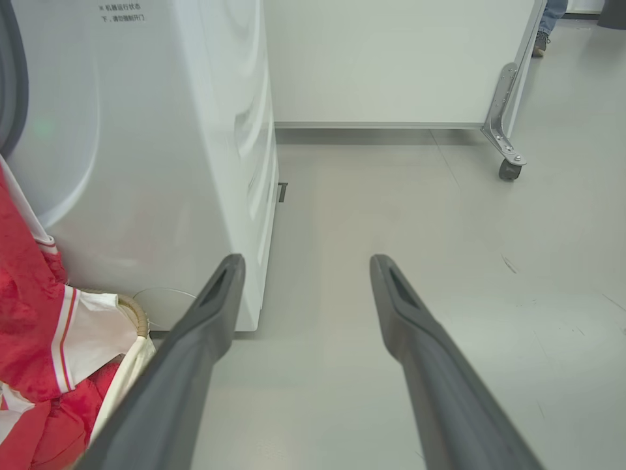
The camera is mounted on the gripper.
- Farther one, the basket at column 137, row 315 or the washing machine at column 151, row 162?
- the basket
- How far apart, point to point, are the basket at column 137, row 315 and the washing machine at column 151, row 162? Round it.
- 0.18 m
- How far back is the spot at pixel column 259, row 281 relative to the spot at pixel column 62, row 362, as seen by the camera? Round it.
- 0.15 m
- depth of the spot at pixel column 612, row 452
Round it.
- 0.37 m
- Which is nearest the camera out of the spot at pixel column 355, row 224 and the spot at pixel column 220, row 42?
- the spot at pixel column 220, row 42
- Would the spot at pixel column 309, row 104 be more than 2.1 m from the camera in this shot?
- nope
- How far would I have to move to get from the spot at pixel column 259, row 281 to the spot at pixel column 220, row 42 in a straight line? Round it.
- 0.33 m
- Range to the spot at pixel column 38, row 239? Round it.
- 0.31 m
